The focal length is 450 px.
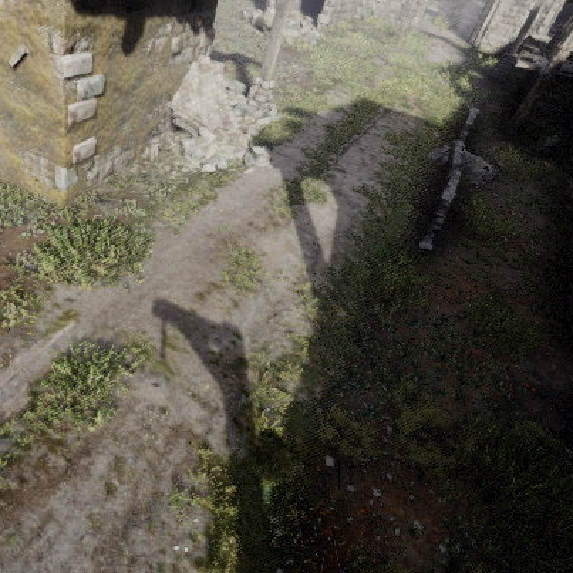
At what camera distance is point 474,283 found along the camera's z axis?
10.4 m

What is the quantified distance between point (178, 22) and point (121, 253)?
5.79m

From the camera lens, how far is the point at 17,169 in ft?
27.8

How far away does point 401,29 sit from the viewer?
2589 centimetres

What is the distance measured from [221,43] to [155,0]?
37.0 ft

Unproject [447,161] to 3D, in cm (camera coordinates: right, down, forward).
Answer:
(476, -387, 1433)

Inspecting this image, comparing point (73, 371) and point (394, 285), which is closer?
point (73, 371)

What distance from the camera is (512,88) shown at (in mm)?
21809

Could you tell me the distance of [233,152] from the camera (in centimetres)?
1153

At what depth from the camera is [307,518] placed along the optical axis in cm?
594

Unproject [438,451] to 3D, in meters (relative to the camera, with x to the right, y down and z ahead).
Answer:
(2.01, 2.21, 6.91)

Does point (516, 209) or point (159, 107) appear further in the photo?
point (516, 209)

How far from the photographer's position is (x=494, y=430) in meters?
7.75

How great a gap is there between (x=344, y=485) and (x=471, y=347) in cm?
389

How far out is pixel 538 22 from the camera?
24.2 m

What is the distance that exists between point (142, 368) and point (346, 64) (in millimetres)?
17253

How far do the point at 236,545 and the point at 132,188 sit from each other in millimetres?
7382

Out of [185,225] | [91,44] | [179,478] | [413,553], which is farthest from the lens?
[185,225]

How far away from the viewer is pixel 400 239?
11.0 m

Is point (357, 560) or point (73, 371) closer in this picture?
point (357, 560)

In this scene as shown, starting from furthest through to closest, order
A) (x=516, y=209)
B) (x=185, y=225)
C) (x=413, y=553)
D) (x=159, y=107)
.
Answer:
(x=516, y=209)
(x=159, y=107)
(x=185, y=225)
(x=413, y=553)

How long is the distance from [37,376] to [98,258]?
8.26 ft

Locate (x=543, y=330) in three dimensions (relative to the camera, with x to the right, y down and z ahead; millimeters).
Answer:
(4912, 775, 9873)
